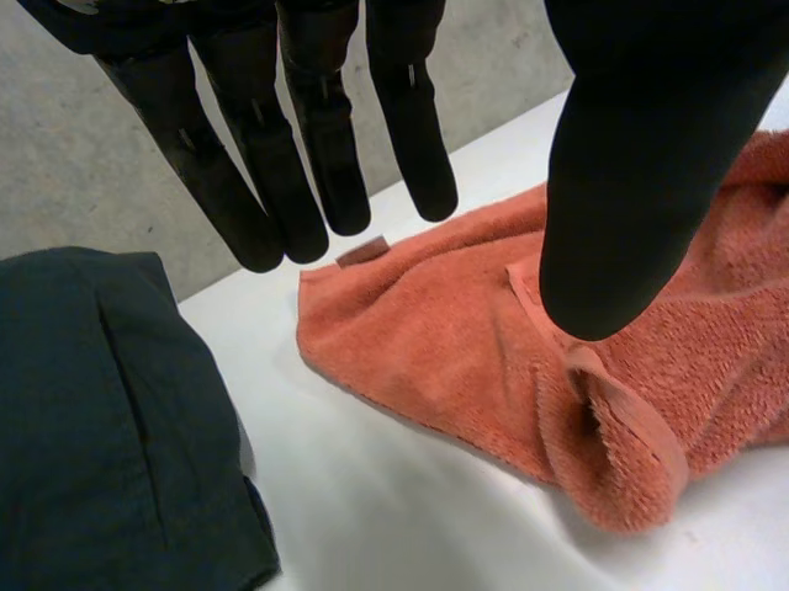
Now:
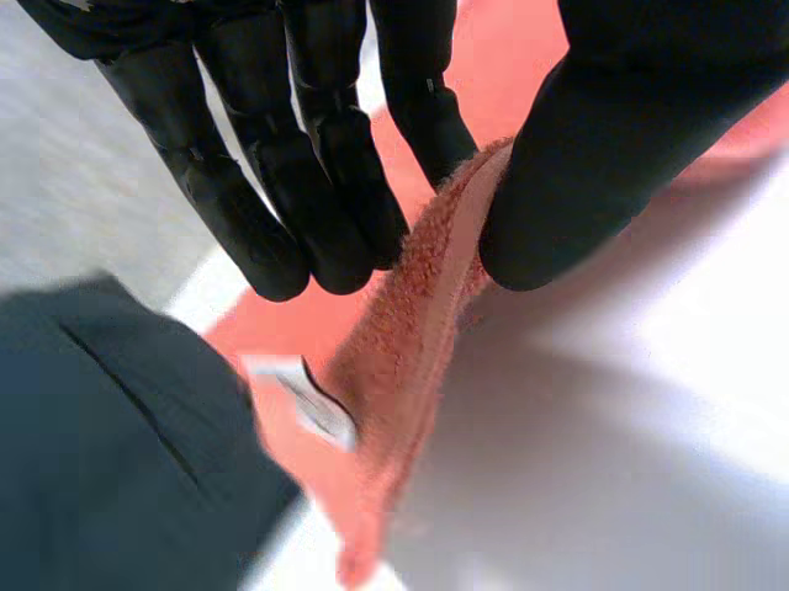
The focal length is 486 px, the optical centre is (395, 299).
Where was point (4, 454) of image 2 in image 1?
[11, 428]
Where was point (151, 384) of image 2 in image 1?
[162, 406]
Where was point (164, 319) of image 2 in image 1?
[197, 341]
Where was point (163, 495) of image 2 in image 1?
[131, 524]
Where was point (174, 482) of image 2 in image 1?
[146, 514]
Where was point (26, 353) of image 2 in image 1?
[67, 334]
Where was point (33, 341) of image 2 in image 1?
[78, 323]
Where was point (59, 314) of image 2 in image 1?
[109, 302]
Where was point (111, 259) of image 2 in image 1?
[168, 225]
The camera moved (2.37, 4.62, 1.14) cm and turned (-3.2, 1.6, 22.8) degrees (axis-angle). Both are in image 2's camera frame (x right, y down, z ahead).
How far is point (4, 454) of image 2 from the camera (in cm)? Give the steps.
Same point in image 1: (11, 428)
Lens distortion: small
With the camera's turn undone = (11, 428) rotated by (3.2, -1.6, -22.8) degrees = (73, 543)
Parallax in y = 543 - 454 = 89 px
Pixels from centre = 543 - 299 = 244 px
Depth = (focal length * move down - pixels from centre * move ahead) / parallax = (486 * 4.62 - 244 * 1.14) / 89 = (2245.32 - 278.16) / 89 = 1967.16 / 89 = 22.1 cm
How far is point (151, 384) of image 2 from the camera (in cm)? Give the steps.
Same point in image 1: (162, 406)
Lens distortion: small
With the camera's turn undone = (162, 406) rotated by (3.2, -1.6, -22.8) degrees = (204, 464)
Parallax in y = 464 - 384 = 80 px
Pixels from centre = 464 - 299 = 165 px
Depth = (focal length * move down - pixels from centre * move ahead) / parallax = (486 * 4.62 - 165 * 1.14) / 80 = (2245.32 - 188.1) / 80 = 2057.22 / 80 = 25.7 cm
